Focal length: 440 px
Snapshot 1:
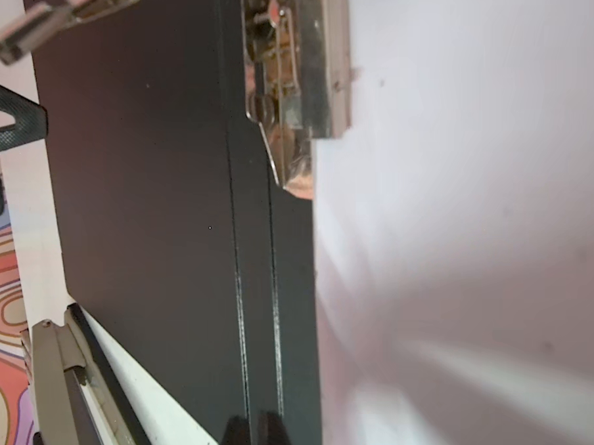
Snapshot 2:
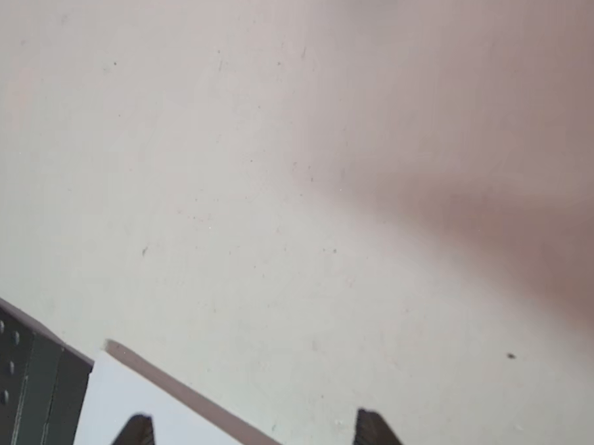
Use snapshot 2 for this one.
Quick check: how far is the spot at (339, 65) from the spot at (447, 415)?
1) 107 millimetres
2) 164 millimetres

1

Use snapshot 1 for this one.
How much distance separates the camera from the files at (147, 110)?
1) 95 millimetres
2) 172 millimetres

2

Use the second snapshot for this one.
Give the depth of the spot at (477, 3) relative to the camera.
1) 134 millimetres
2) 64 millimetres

1

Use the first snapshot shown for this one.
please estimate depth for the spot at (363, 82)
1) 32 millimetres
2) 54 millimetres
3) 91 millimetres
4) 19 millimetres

3

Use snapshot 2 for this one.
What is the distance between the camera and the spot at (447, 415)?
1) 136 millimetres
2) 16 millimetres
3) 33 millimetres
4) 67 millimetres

1

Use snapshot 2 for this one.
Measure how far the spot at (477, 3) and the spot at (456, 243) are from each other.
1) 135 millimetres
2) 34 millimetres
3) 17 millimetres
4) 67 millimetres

4

